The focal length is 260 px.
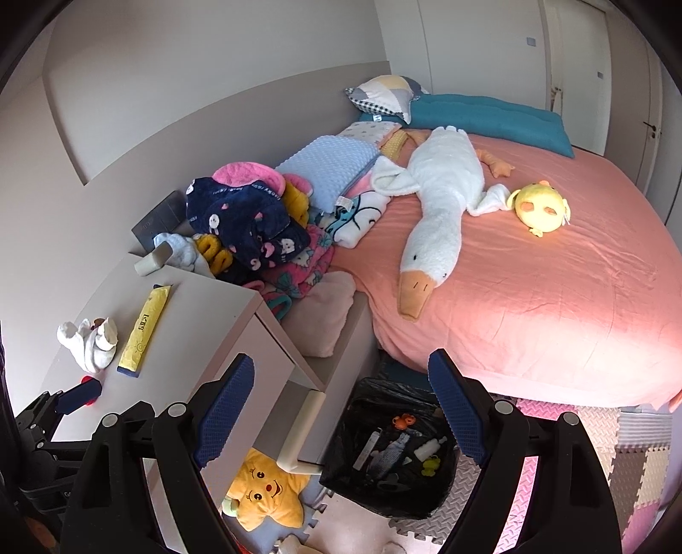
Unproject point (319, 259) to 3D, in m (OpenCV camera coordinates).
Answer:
(-0.055, -0.070, 0.673)

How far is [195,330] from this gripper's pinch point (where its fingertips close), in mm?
234

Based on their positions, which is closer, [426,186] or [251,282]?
[251,282]

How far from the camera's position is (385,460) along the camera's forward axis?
701 millimetres

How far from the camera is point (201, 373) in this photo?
0.788ft

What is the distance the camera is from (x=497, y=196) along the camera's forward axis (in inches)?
28.30

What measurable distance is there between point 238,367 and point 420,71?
2.792m

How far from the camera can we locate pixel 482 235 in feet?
2.214

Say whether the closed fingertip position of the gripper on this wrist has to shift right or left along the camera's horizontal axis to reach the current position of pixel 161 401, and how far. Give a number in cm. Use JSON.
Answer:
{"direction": "left", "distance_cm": 20.2}

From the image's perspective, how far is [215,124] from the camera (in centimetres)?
63.9

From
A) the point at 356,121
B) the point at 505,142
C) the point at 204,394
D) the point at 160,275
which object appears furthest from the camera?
the point at 356,121

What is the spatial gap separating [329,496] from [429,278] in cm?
78.1

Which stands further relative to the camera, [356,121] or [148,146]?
[356,121]

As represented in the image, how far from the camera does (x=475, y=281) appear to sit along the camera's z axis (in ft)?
1.925

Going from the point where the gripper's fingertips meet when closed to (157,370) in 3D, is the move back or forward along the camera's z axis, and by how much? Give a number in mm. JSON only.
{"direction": "forward", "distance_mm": 121}

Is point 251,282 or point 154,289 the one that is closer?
point 154,289

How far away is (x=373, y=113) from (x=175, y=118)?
4.110 ft

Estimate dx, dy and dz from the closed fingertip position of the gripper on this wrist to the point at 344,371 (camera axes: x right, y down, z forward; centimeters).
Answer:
(0.7, 17.6, 50.3)

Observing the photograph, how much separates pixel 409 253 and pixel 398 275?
7.2 cm

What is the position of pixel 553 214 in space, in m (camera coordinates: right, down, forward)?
(0.646, -0.217, 0.576)

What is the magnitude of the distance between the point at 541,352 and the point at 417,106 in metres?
1.498

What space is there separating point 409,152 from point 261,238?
94.2 cm

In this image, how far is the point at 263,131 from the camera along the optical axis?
828 millimetres

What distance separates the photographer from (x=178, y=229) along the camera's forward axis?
2.064ft

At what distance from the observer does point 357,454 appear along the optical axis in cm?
72.9

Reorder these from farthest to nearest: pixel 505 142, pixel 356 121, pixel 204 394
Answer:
pixel 356 121 → pixel 505 142 → pixel 204 394

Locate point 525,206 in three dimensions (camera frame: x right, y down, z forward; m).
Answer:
(0.576, -0.250, 0.641)
